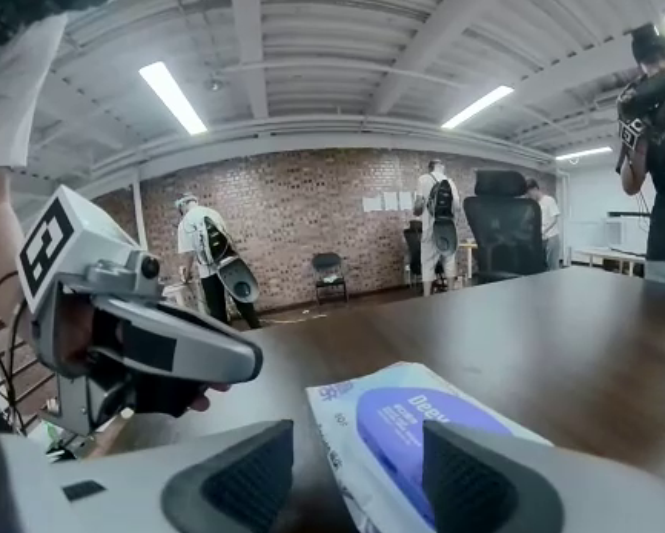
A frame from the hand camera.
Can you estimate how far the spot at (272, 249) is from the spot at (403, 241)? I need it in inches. 84
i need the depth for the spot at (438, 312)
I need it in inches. 15
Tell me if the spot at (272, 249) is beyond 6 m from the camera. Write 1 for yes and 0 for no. 0
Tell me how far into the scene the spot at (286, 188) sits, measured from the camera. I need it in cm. 347
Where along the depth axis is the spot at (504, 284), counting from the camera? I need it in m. 0.49
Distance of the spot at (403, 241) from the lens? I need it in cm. 386
